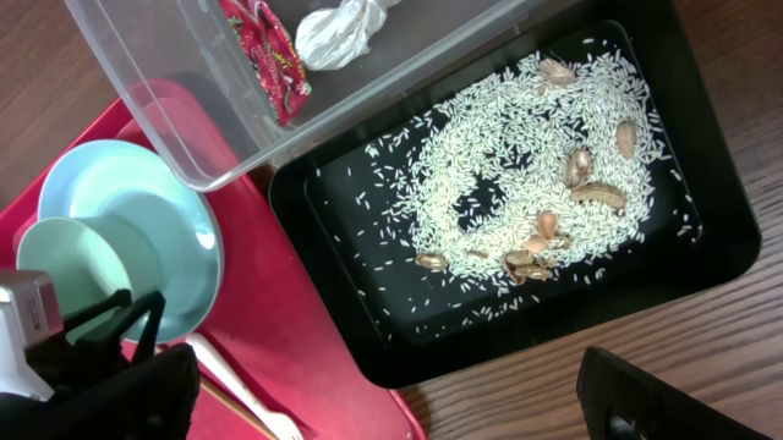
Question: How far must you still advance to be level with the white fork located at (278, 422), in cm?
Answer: roughly 18.4 centimeters

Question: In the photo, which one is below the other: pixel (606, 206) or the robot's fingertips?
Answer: the robot's fingertips

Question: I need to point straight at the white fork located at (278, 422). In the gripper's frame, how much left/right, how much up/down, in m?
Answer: left 0.103 meters, then down 0.255 meters

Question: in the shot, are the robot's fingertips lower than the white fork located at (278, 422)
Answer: no

